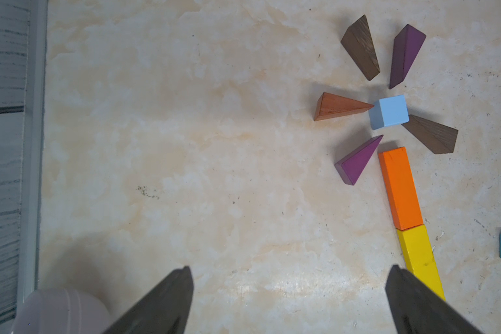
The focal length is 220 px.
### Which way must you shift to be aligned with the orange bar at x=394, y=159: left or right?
Right.

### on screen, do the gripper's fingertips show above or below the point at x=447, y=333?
Above.

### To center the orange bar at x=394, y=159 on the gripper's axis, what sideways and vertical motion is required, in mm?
Right: 130mm; down: 36mm.

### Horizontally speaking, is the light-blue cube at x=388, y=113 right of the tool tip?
Yes.

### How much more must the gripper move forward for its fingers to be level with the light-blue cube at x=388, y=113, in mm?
Approx. 172mm.

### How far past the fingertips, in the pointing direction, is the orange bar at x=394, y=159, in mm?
Approx. 163mm.

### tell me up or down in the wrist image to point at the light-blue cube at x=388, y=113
Up.

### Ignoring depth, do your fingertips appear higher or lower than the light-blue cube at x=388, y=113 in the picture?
Lower.

